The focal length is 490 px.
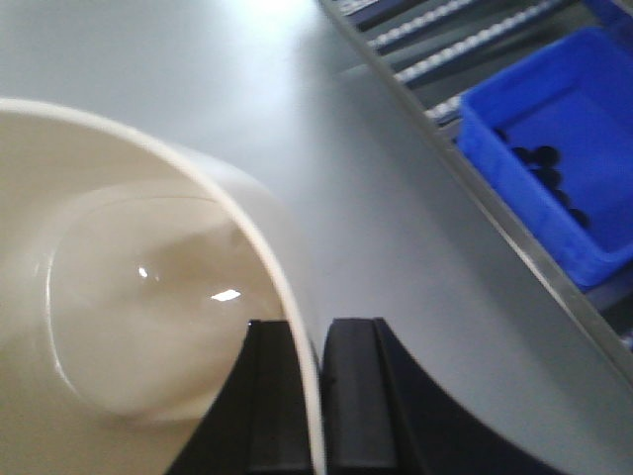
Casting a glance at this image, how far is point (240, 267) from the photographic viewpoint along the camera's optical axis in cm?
18.7

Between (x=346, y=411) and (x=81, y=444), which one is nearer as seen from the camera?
(x=346, y=411)

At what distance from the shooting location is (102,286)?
186 millimetres

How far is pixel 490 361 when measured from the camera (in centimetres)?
101.4

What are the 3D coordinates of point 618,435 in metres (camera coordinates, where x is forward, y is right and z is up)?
(0.923, 0.568, -0.403)

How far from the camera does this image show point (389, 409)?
0.084m

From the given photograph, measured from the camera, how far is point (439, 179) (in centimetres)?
128.5

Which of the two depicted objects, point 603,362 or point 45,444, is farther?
point 603,362

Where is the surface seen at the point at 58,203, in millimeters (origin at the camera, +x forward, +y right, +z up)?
(164, -86, 6)

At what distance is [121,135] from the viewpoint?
122 millimetres

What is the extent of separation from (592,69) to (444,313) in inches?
31.27

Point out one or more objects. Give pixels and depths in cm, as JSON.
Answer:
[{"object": "white bin", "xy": [130, 287], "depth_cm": 19.0}]

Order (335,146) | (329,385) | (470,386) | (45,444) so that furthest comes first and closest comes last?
1. (335,146)
2. (470,386)
3. (45,444)
4. (329,385)

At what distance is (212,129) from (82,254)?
1.325m

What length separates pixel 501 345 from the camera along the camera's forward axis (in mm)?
1030

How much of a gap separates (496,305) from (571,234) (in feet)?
1.019

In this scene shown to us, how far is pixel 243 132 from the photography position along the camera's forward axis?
1436 mm

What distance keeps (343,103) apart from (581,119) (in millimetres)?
655
